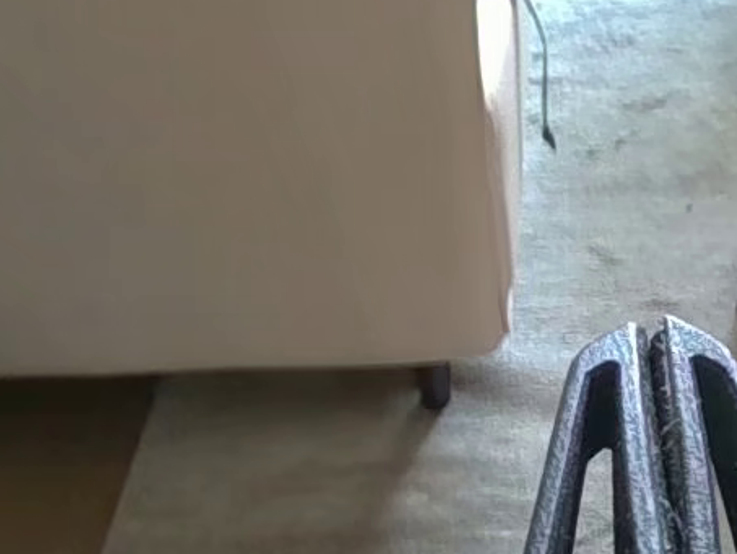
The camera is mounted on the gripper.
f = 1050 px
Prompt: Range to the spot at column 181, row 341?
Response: approximately 108.8 cm

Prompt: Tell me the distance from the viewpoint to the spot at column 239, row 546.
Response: approximately 111.4 cm

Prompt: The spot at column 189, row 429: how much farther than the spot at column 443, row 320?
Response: approximately 22.8 cm

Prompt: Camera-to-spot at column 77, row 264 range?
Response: approximately 103.4 cm

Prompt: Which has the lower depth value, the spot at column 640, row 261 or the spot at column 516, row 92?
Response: the spot at column 516, row 92

